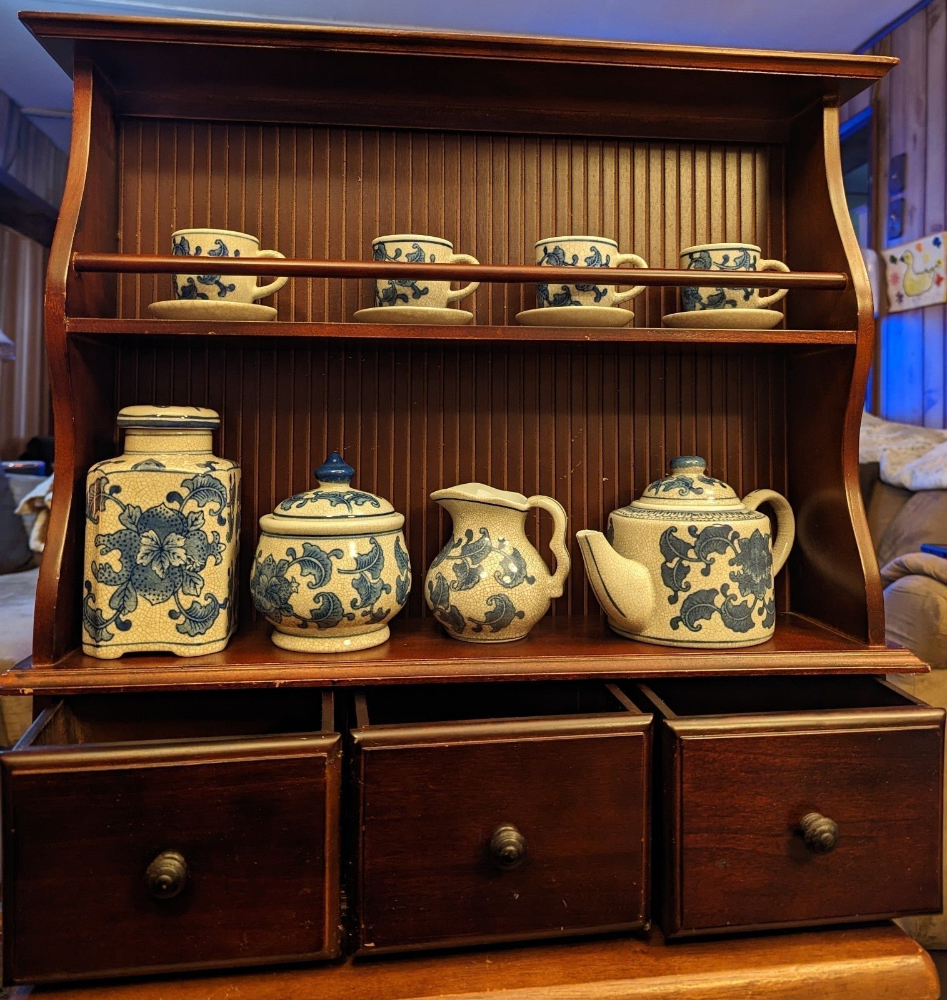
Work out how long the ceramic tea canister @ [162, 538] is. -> approx. 12.8 centimetres
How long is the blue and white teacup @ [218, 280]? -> approx. 6.4 centimetres
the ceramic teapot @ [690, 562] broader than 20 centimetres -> nope
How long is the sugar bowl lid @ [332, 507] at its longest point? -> approx. 7.5 centimetres
